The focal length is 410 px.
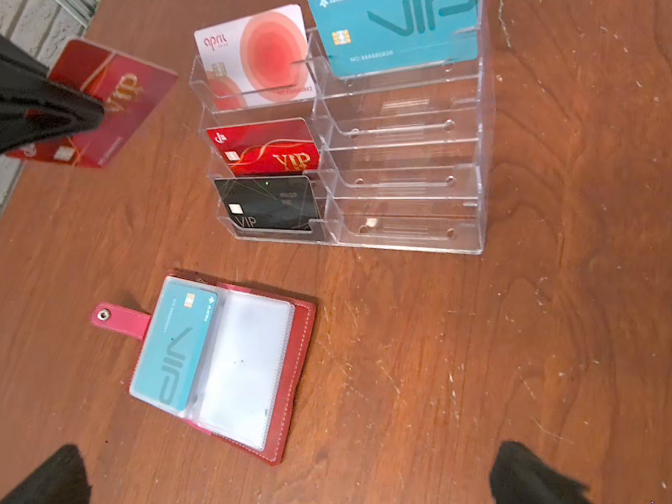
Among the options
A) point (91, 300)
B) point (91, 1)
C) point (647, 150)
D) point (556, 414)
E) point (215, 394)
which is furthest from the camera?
point (91, 1)

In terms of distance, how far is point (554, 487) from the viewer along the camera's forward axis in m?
0.084

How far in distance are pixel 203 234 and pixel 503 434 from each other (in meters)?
0.274

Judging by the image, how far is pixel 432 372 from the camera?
265mm

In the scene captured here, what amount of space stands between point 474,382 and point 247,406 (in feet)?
0.496

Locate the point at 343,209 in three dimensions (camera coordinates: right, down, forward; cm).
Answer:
(0.3, -3.1, 32.0)

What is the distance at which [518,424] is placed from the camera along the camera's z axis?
24.1 cm

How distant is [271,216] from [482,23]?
183mm

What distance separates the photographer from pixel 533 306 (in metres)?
0.257

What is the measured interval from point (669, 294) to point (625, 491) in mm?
94

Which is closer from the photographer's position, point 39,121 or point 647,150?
point 39,121

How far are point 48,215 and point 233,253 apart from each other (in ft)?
1.019

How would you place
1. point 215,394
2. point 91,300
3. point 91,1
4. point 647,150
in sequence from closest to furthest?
point 647,150 → point 215,394 → point 91,300 → point 91,1

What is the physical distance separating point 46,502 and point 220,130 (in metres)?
0.258

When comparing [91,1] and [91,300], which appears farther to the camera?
[91,1]

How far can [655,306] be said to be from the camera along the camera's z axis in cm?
23.7

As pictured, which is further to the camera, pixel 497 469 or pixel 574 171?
pixel 574 171

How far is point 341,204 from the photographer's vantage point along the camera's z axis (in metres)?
0.321

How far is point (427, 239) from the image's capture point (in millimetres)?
290

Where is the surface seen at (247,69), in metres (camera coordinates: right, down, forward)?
(-0.065, -0.122, 0.283)

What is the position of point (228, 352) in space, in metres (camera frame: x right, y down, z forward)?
(-0.083, 0.070, 0.306)

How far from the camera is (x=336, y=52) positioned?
0.840 feet

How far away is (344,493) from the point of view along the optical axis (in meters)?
0.261
